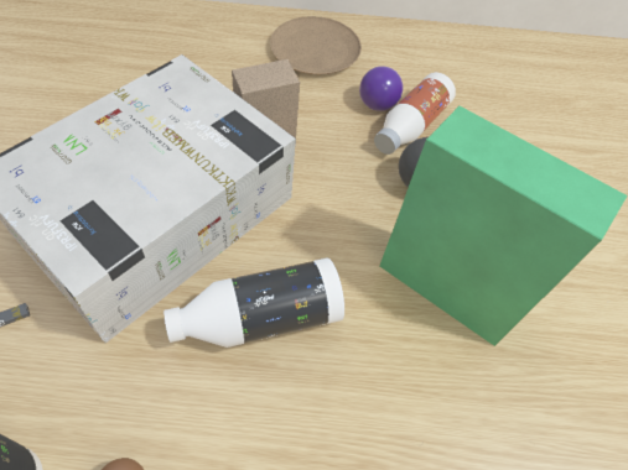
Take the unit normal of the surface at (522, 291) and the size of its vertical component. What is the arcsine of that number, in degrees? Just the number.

0

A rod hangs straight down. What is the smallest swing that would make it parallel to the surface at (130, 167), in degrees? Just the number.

90

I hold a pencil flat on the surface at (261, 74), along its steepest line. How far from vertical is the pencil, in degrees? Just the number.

90

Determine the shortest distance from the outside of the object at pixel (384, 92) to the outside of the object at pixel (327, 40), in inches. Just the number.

1.8

